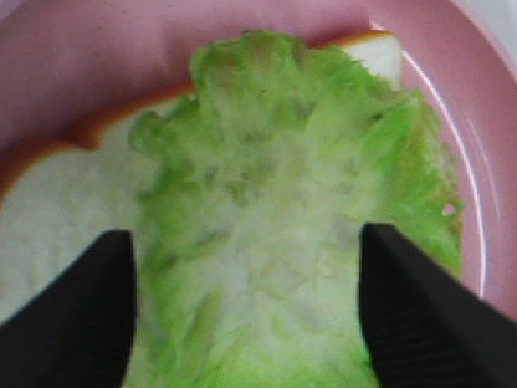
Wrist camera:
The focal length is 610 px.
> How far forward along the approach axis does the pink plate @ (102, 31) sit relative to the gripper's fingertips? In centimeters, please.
6.2 cm
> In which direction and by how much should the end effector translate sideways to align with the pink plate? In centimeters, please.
Left 3.7 cm
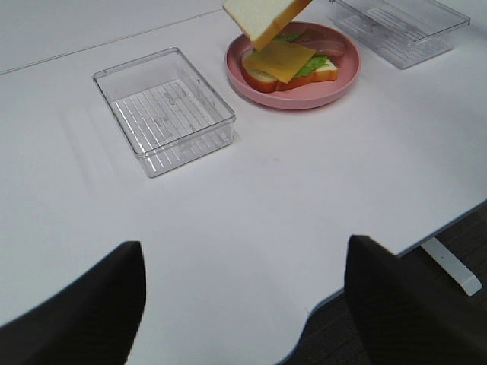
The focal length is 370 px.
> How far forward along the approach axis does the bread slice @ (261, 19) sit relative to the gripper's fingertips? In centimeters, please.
42.8 cm
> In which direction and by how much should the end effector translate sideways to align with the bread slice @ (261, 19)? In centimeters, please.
Right 3.1 cm
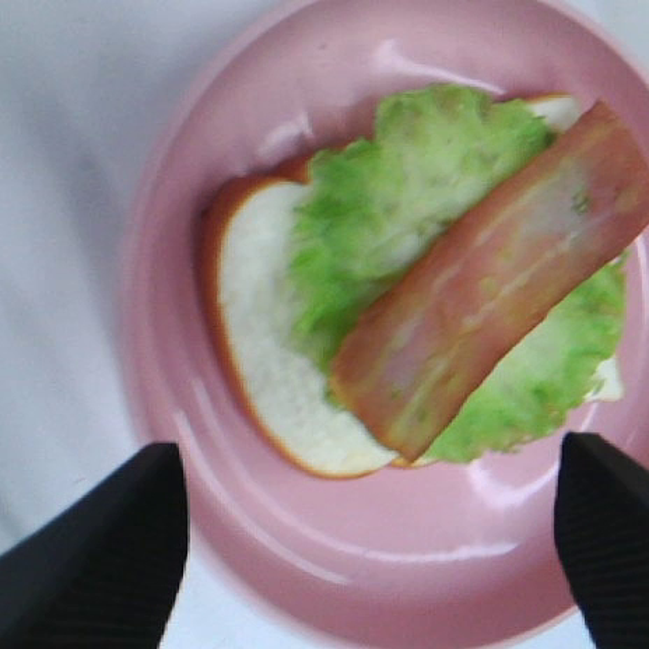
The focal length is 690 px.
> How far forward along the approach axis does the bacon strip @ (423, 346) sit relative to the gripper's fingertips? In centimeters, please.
8.2 cm
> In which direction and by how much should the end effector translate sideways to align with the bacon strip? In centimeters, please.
Right 1.8 cm
